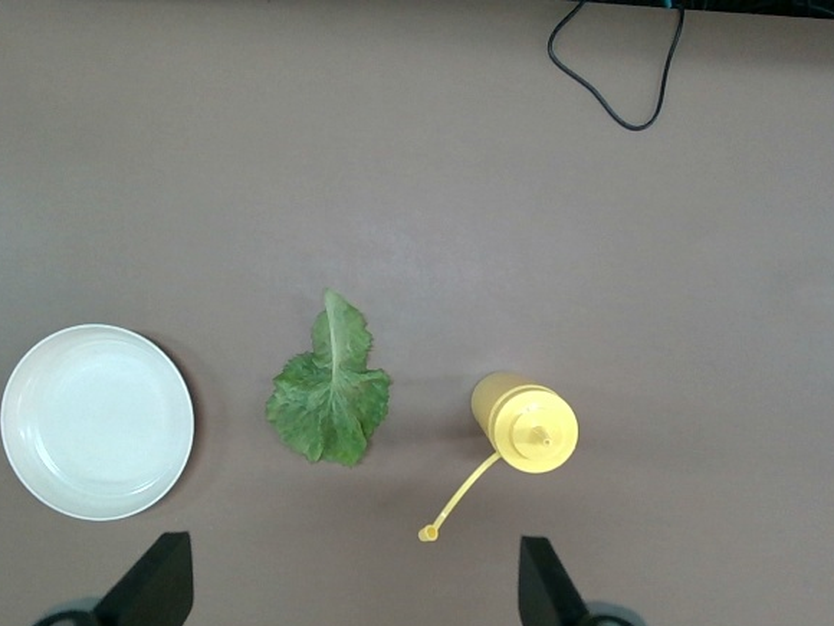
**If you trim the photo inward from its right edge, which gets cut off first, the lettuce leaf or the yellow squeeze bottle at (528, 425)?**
The yellow squeeze bottle.

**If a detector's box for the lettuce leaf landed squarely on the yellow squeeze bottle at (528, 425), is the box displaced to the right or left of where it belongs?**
Right.

